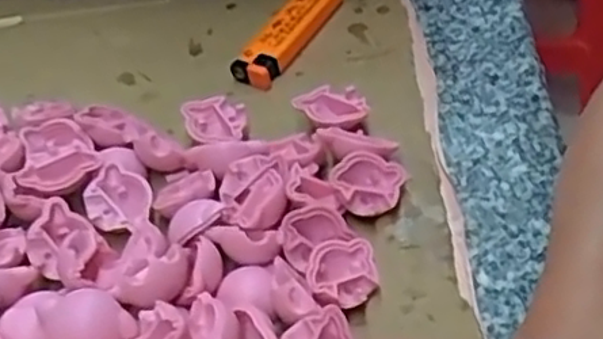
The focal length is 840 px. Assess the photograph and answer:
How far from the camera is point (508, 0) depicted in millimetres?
475

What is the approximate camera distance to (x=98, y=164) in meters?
0.39

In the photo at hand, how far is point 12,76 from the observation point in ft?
1.59

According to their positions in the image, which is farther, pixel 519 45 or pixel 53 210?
pixel 519 45

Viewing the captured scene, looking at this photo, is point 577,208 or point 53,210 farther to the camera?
point 53,210

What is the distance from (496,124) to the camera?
407 mm

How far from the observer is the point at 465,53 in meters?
0.45

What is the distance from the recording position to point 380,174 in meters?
0.38

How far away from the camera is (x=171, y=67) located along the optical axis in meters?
0.46

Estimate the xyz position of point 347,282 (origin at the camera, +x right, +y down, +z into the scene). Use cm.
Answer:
(1.8, 4.5, 33.1)

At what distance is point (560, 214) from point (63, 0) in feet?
1.10

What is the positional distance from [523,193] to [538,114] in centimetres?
5.4

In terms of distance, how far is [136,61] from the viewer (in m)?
0.47

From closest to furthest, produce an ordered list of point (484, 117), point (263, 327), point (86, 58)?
1. point (263, 327)
2. point (484, 117)
3. point (86, 58)

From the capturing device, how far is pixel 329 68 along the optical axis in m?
0.45

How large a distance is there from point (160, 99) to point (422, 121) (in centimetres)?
14.1

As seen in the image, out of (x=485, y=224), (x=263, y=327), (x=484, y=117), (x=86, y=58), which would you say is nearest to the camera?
(x=263, y=327)

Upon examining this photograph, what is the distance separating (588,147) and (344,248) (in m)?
0.11

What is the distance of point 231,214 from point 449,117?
12.6 cm

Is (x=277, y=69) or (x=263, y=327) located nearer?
(x=263, y=327)

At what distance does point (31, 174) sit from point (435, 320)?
0.632 ft

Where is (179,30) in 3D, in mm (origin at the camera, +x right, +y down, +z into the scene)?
(-69, -79, 487)

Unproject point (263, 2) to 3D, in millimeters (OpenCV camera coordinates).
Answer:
(-22, -100, 509)
